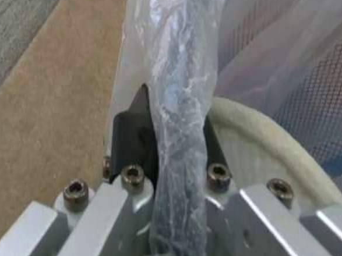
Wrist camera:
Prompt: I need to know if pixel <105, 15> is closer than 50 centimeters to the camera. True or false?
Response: false

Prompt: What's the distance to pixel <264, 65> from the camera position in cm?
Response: 21.6 centimeters

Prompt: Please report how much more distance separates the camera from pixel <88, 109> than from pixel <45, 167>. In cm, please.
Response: 9.6 centimeters

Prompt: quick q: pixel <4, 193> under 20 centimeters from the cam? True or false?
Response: false

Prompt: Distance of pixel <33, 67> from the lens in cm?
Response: 57.2 centimeters

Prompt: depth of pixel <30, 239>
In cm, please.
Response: 7.4 centimeters

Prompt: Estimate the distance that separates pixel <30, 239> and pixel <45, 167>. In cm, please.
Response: 43.6 centimeters

